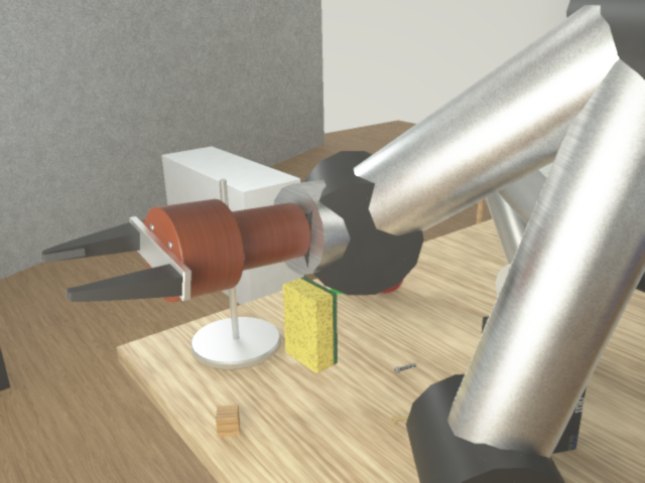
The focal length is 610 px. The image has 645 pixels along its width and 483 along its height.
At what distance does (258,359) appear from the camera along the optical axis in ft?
2.959

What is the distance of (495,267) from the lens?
3.973 ft

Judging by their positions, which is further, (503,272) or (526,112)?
(503,272)

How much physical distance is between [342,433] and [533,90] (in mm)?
504

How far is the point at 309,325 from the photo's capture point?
2.377 feet

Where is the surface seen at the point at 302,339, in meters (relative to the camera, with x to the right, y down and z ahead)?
(-0.024, 0.119, 0.745)

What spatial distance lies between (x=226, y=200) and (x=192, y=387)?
0.267 meters

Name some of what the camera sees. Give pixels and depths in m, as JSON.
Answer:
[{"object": "sponge", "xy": [310, 323], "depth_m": 0.722}, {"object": "block", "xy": [228, 421], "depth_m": 0.752}]

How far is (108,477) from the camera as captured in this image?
6.150 ft

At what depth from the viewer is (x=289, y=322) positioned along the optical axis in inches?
29.87

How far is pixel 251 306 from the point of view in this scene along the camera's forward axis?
1.079 meters

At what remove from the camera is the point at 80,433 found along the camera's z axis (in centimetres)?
207.0

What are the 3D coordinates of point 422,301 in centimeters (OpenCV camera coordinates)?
(17.7, 10.6, 108.3)

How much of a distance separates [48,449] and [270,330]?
141.3cm

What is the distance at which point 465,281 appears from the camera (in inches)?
45.46

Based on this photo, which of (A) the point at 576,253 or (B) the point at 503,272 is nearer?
(A) the point at 576,253

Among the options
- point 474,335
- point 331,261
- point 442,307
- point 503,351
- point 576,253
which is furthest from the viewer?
point 442,307

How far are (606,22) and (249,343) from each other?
695 mm
